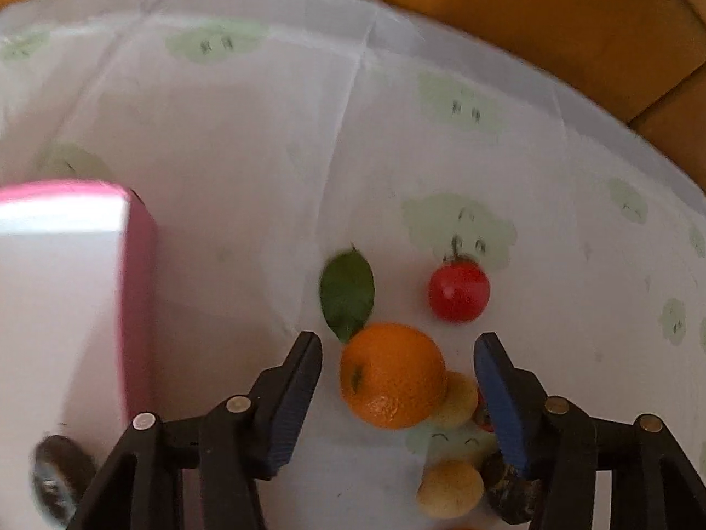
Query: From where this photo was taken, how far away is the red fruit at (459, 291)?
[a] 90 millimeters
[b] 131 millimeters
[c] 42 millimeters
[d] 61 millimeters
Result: b
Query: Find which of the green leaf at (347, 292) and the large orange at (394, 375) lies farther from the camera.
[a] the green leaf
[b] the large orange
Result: a
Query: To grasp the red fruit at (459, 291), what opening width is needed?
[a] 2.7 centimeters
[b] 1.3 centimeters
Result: a
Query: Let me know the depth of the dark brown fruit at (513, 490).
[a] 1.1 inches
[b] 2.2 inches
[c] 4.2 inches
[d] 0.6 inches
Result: c
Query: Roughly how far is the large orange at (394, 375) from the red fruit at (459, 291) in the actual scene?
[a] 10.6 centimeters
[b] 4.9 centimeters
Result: b
